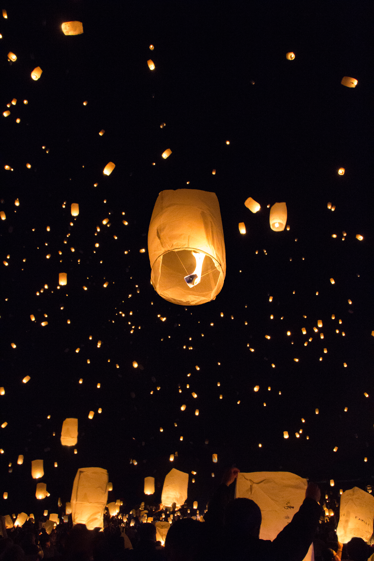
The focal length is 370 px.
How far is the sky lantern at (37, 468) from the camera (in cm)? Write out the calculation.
Edge pixels: (36, 459), (38, 478)
Real span ≈ 37.7 cm
Span in pixels = √((38 − 36)² + (478 − 459)²) = 19 px
Distance from the camera = focal length × real span / span in pixels = 370 × 37.7 / 19 = 734.2 cm
